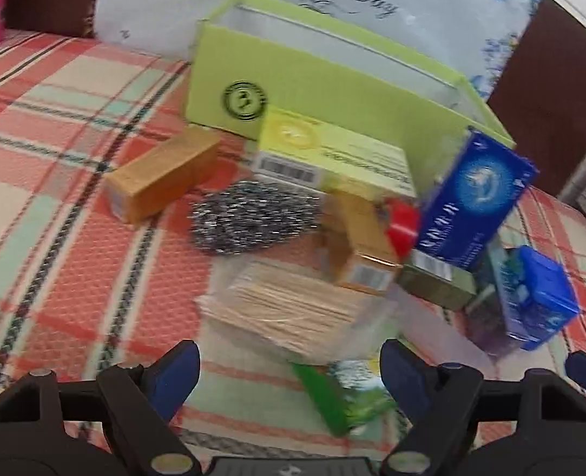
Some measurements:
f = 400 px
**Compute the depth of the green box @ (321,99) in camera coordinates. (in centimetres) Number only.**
29.9

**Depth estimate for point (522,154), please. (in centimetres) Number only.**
49.4

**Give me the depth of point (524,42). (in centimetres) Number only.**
38.8

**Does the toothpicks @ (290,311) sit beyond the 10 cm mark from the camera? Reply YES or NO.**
YES.

